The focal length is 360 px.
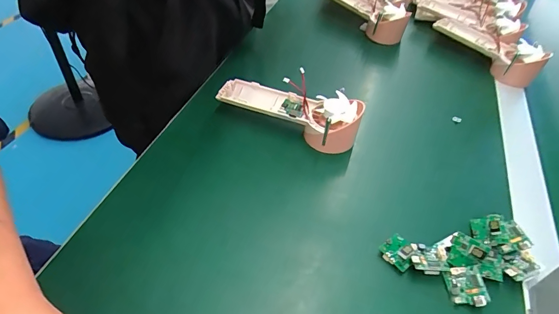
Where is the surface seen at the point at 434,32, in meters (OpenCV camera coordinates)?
(0.275, -0.221, 0.642)

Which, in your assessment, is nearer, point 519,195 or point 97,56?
point 97,56

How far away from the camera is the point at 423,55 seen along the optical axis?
606 millimetres

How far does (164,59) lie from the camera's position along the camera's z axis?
0.424 meters

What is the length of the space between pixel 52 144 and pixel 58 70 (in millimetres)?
301

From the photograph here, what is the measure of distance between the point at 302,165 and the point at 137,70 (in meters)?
0.225

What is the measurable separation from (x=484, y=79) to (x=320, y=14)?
0.306 meters

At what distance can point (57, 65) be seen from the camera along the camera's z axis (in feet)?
4.441

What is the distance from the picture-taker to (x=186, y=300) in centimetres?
30.5

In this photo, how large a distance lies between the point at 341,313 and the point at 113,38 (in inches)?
14.62

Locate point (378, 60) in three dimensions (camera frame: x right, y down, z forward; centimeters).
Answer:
(16.9, -16.4, 61.6)

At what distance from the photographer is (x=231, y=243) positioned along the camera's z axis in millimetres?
355

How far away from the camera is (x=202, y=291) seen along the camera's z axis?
1.023ft

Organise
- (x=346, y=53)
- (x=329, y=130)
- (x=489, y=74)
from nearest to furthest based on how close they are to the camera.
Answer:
(x=329, y=130) < (x=489, y=74) < (x=346, y=53)

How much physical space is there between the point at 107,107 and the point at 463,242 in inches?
18.61

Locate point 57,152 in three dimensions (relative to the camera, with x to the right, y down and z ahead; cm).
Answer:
(-89.8, -2.0, 146.6)

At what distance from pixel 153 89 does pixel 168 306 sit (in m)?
0.256

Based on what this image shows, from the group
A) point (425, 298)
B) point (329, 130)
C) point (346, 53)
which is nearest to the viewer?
point (425, 298)

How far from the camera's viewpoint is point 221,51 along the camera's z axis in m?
0.493

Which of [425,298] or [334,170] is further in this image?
[334,170]

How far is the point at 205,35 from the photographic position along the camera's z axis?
0.457 metres

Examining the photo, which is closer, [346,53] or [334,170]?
[334,170]

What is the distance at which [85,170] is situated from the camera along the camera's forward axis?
151.3 centimetres
